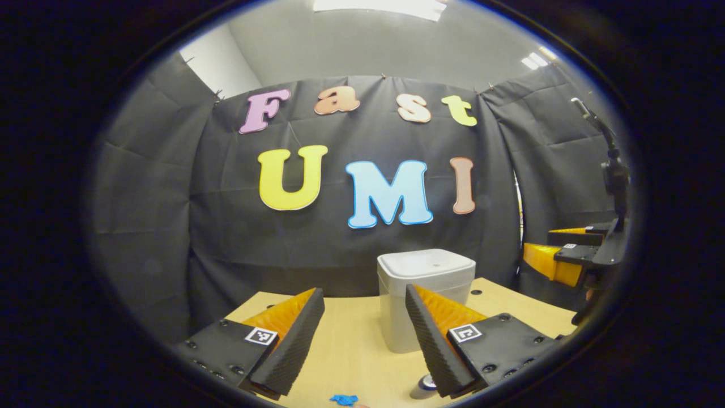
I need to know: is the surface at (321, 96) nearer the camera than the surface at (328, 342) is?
no
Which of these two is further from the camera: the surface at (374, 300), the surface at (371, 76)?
the surface at (371, 76)
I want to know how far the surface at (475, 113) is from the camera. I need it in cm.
86.2 cm
